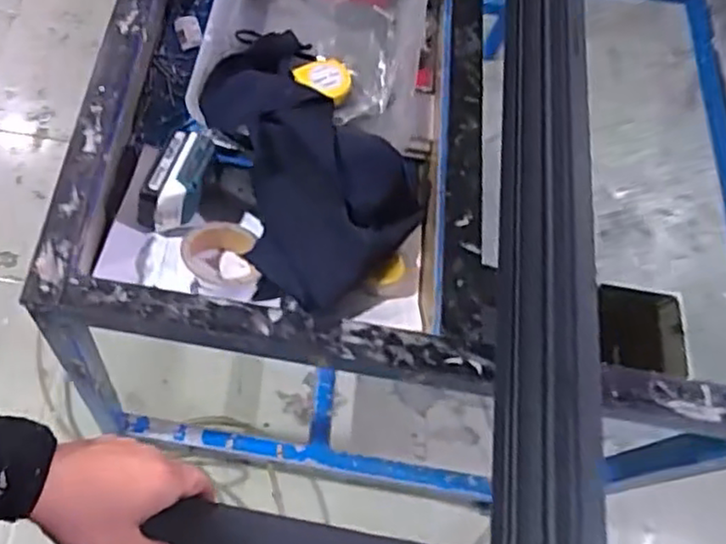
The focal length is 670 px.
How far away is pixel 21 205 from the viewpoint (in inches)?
59.31

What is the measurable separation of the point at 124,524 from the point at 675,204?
1.872 metres

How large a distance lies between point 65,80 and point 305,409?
1.077m

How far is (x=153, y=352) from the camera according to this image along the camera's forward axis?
1.432 metres

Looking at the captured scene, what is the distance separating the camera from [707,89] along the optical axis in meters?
1.000

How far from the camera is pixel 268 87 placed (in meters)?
0.826

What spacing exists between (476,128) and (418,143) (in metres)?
0.075

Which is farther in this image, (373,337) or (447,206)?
(447,206)

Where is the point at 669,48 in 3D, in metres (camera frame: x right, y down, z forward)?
(0.847, -0.645, 2.150)

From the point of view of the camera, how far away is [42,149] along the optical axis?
1594 millimetres

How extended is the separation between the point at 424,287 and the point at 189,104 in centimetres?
36.3

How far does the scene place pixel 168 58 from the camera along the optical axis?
3.004ft

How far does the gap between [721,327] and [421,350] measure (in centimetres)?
139.7

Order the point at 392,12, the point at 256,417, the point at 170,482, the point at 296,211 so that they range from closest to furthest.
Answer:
the point at 170,482 < the point at 296,211 < the point at 392,12 < the point at 256,417

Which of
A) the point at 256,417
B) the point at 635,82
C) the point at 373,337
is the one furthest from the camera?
the point at 635,82

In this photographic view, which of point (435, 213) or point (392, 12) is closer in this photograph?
point (435, 213)

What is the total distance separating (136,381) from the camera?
1421mm

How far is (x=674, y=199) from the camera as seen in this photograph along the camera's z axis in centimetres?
201.7

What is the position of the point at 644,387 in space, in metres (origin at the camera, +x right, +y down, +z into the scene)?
(0.264, 0.112, 0.737)

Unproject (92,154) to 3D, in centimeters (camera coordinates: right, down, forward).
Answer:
(-30.8, -13.4, 71.7)

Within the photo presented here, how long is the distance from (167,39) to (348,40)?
10.45 inches

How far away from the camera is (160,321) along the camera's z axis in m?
0.651

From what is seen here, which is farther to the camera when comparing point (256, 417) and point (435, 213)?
point (256, 417)
